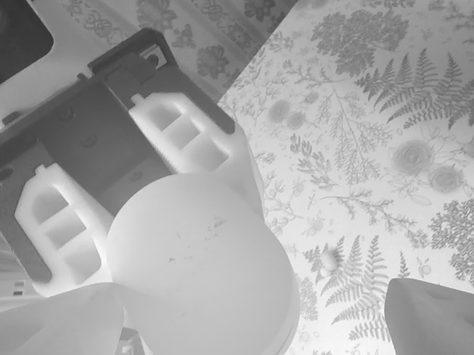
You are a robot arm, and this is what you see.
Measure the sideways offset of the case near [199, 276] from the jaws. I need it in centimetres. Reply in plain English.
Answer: 1.3 centimetres to the left to line up with the case near [199, 276].
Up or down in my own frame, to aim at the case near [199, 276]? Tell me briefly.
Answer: Up, toward the case near [199, 276].
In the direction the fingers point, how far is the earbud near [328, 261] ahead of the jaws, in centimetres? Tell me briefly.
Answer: I'd say 22.1 centimetres.
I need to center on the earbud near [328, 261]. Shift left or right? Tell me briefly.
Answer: Going by the photo, right.
